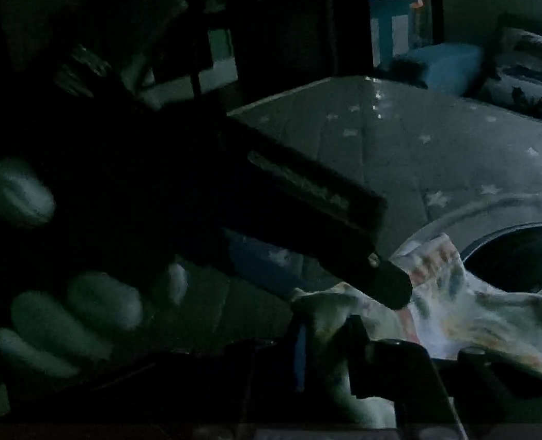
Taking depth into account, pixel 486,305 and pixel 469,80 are 1600 mm apart.
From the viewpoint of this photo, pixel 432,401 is 63 mm away.
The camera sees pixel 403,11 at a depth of 3075 mm.
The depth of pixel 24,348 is 116 mm.
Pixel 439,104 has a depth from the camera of 548 mm.
